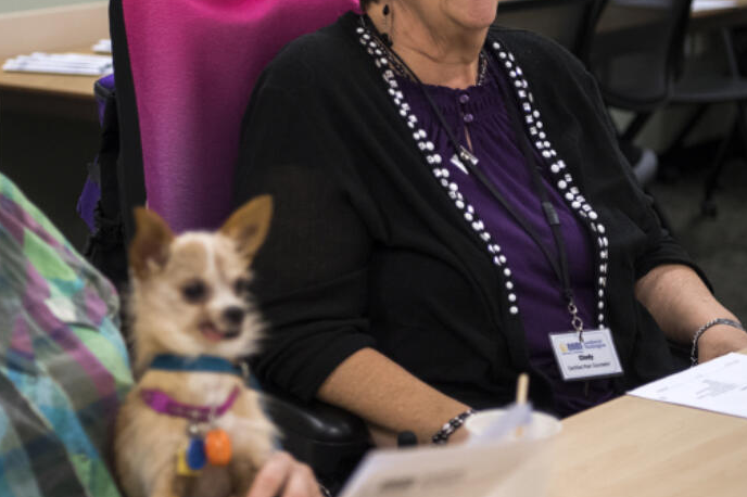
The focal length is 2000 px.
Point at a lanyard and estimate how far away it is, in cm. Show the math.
Pixel: (506, 205)
Edge pixels: (387, 45), (583, 335)
Span in the image = sqrt((583 - 387)**2 + (335 - 45)**2) = 350 px
True span ~ 35.0 cm
Depth = focal length * true span / span in the image = 2000 * 35.0 / 350 = 200.0 cm
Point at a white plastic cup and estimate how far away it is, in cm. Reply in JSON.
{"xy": [518, 486], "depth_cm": 149.8}
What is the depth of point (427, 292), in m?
1.940
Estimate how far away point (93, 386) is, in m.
1.499
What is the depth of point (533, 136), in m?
2.065
